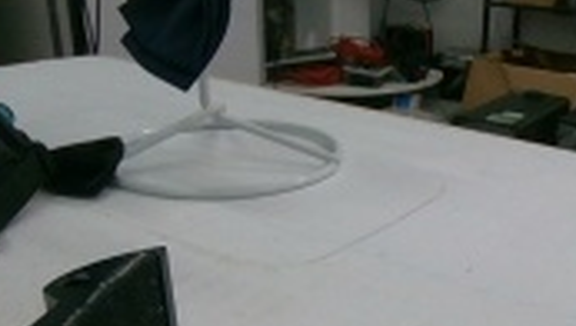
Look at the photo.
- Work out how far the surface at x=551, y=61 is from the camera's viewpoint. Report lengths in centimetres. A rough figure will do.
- I'd estimate 270 centimetres.
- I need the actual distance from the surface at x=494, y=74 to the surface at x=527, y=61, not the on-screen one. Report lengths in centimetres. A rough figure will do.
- Estimated: 16 centimetres.
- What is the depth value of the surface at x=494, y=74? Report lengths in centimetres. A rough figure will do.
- About 266 centimetres.
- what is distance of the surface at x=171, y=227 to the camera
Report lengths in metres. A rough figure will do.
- Its depth is about 0.35 metres.
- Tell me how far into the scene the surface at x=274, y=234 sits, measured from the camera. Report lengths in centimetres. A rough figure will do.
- 34 centimetres.
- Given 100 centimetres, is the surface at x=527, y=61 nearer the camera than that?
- No
